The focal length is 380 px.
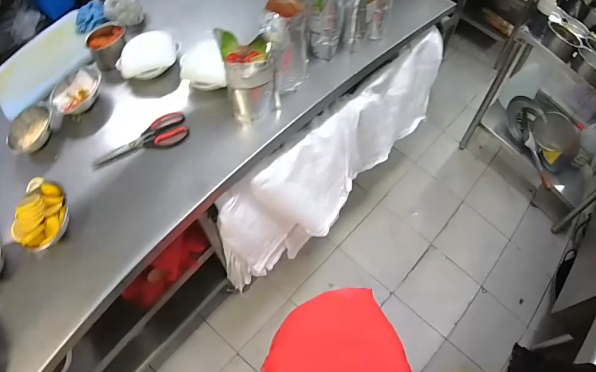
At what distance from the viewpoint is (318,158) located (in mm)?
1015

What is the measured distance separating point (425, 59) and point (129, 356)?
1487 mm

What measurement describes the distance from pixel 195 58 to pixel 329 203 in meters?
0.55

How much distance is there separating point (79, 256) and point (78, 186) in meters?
0.16

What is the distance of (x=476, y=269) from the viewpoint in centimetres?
151.8

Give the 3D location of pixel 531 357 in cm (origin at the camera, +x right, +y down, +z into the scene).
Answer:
(100.4, 68.8, 126.2)

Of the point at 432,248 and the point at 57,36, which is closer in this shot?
the point at 57,36

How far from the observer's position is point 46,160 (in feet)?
2.58

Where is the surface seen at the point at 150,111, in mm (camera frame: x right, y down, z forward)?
(-352, -189, 857)

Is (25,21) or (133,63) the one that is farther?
(25,21)

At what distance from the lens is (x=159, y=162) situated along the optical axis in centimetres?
78.1

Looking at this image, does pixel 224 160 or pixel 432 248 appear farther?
pixel 432 248

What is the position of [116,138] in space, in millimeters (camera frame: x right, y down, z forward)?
(-419, -124, 808)

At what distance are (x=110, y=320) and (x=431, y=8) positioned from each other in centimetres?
136.6

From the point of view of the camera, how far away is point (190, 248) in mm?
992

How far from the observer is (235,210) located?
0.88m

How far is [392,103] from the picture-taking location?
1237 mm

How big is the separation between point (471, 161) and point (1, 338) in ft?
6.58

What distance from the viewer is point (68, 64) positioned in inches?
34.13

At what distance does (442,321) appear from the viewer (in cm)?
140.1

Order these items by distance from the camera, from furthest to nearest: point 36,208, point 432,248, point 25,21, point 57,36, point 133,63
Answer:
point 25,21, point 432,248, point 57,36, point 133,63, point 36,208

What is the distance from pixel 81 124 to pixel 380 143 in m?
0.94

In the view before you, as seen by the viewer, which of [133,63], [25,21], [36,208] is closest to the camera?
[36,208]
